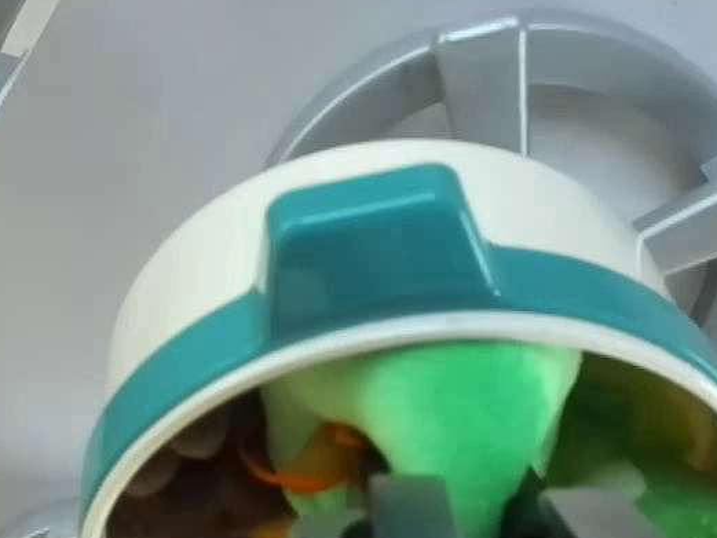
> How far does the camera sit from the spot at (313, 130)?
Looks like 230mm.
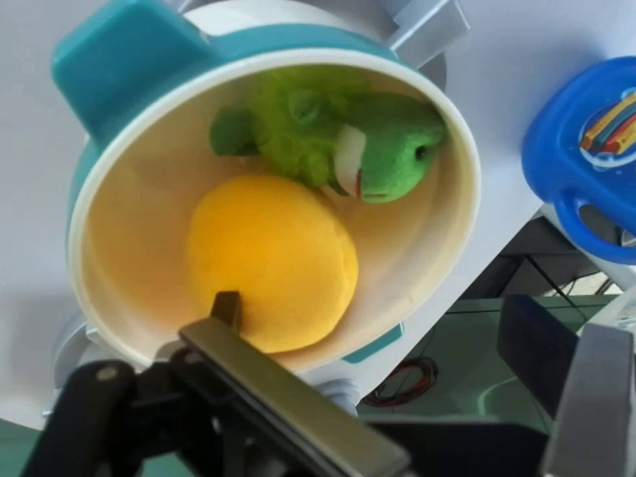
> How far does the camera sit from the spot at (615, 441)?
Looks like 83mm.
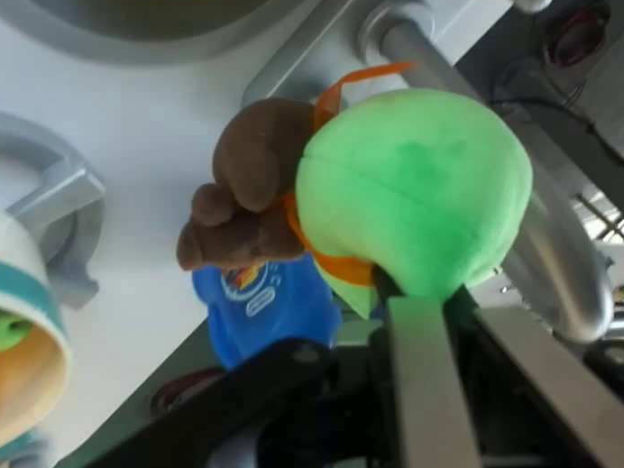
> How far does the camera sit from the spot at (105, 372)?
Looks like 445mm.
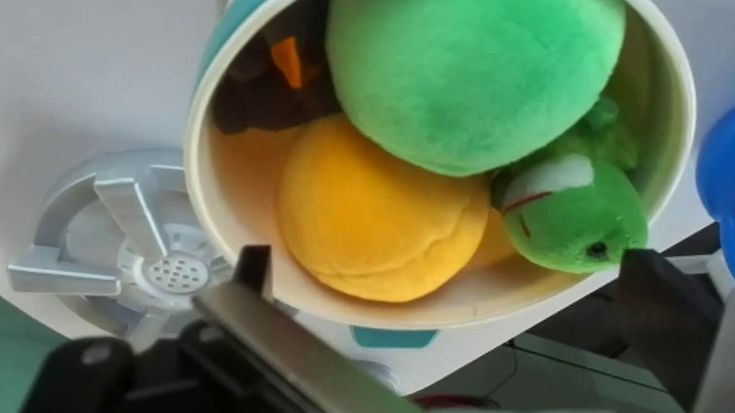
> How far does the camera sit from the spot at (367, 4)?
Looks like 135mm.
